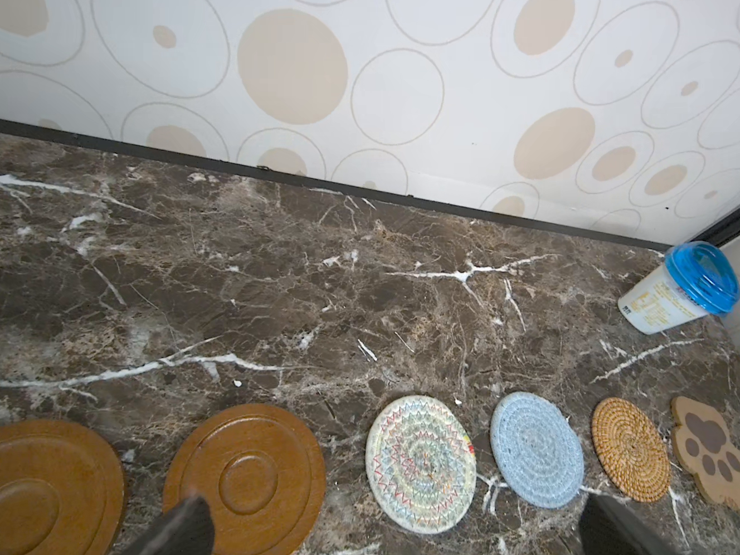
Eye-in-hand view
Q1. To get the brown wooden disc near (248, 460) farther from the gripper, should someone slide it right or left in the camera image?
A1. left

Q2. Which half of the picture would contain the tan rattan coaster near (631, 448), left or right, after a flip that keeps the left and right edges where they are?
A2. right

